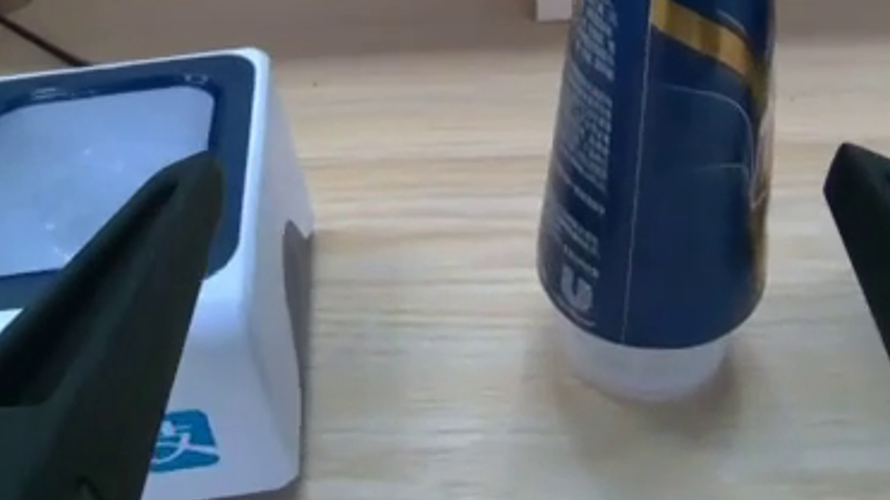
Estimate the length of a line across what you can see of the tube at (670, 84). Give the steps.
Actual span ≈ 4.0 cm
Opposite edges: (563, 78), (771, 91)
Span in the image = √((771 − 563)² + (91 − 78)²) = 208 px
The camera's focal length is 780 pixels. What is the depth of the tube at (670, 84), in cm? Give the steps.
Depth = focal length × actual span / span in the image = 780 × 4.0 / 208 = 15.0 cm
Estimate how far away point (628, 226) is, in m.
0.160
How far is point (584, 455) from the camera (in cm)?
19.6
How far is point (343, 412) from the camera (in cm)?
21.1
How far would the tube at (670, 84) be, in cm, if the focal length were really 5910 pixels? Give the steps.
Depth = focal length × actual span / span in the image = 5910 × 4.0 / 208 = 113.7 cm
